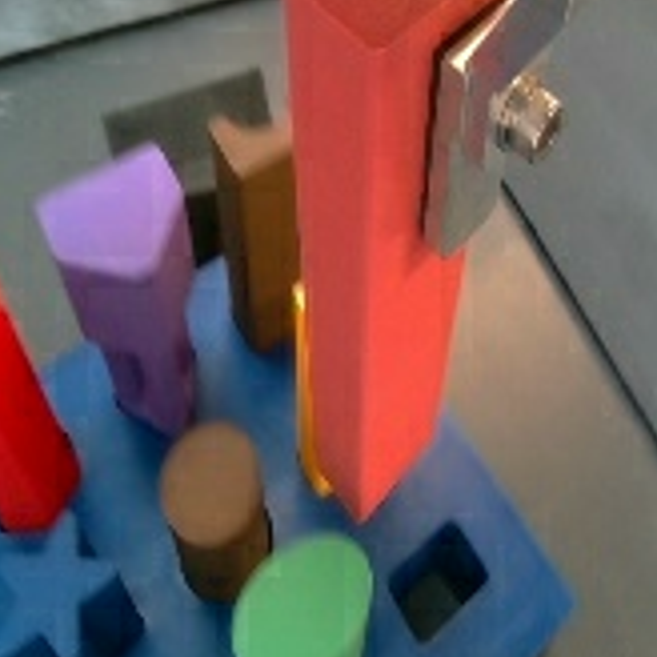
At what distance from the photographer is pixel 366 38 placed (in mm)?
107

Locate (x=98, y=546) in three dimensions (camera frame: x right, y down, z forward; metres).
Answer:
(-0.106, 0.075, 0.298)

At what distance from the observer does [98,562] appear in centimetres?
24.3

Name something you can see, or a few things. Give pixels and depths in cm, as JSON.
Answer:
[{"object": "board", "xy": [530, 626], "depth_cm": 28.2}]

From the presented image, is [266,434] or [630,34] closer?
[266,434]

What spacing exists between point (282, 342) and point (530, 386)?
16.3cm

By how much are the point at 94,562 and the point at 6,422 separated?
5.5 centimetres

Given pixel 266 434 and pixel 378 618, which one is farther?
pixel 266 434

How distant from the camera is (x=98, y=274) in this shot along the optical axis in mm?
242

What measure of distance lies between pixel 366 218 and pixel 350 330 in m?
0.033

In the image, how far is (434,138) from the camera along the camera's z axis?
0.127m

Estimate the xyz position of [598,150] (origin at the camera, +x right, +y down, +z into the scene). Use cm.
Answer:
(19.2, -9.5, 43.1)

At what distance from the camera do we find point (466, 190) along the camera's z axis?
133 millimetres

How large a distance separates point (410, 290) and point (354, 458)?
57 mm

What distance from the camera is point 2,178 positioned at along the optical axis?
1.550 feet

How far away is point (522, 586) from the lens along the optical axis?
29.0 centimetres

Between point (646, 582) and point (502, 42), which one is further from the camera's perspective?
point (646, 582)

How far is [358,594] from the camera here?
0.613 ft
